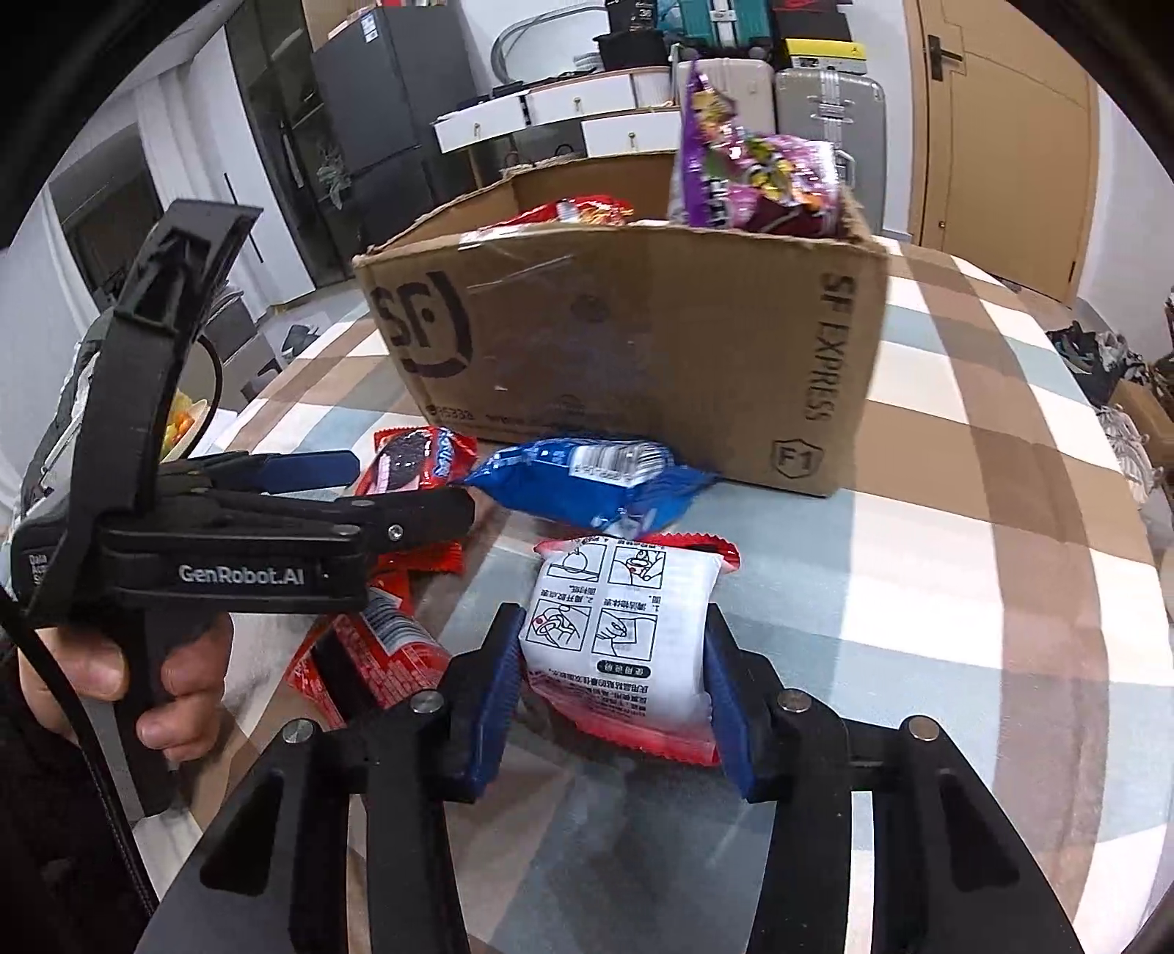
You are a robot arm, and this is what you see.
the cardboard box at (x=731, y=349) → the blue snack pack at (x=625, y=488) length (centimetres):
6.0
max dimension of the blue snack pack (centimetres):
7.7
breadth of the blue snack pack (centimetres):
3.2
